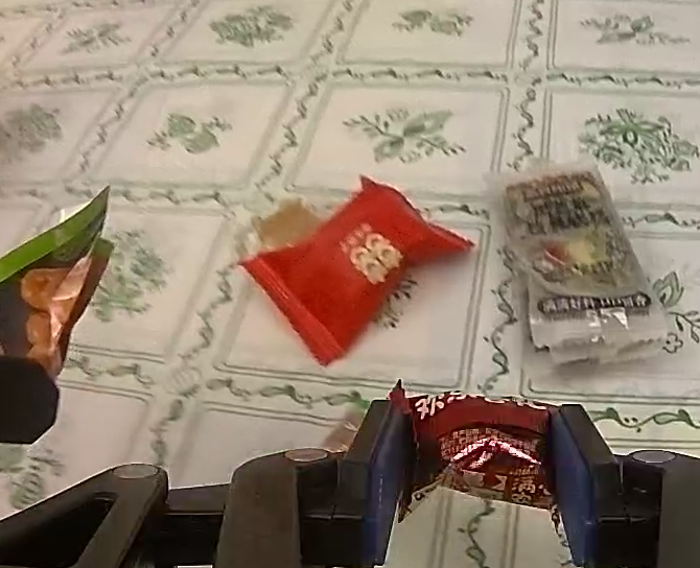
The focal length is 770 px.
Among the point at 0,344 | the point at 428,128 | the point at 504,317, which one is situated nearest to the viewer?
the point at 0,344

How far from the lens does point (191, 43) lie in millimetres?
408

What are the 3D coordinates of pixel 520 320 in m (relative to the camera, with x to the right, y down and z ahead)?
(0.056, 0.012, 0.255)

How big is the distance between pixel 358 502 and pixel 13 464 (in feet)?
0.639

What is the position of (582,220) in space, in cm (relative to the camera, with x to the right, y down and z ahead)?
(7.7, -2.1, 25.1)

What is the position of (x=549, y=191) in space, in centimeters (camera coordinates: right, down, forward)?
(6.9, -3.2, 26.4)

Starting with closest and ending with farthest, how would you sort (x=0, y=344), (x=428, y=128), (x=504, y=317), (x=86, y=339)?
1. (x=0, y=344)
2. (x=504, y=317)
3. (x=86, y=339)
4. (x=428, y=128)

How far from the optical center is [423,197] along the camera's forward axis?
11.92 inches

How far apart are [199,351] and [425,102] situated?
0.506ft

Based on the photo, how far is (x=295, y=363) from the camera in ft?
0.847

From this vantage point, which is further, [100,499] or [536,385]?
[536,385]

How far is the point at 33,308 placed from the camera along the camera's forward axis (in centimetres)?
17.4

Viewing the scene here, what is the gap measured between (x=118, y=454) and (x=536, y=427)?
0.518 feet

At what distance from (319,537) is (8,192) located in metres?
0.315

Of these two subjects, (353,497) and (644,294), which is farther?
(644,294)

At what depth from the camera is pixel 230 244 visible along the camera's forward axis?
0.302 meters

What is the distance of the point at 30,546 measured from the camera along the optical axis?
0.079 metres

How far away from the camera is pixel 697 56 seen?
33.5 cm

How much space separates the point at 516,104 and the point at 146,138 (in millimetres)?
173

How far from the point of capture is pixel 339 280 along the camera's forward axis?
0.847 feet

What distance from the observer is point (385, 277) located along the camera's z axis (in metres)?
0.258

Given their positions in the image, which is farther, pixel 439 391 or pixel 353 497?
pixel 439 391

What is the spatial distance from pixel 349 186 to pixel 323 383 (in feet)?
0.314
